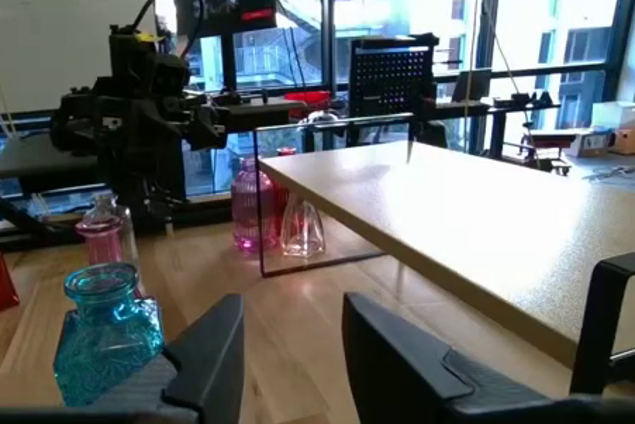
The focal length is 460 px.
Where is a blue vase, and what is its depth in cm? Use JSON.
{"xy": [110, 343], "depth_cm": 27.0}
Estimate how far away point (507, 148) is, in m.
3.205
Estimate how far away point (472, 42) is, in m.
3.999
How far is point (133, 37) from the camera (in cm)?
56.9
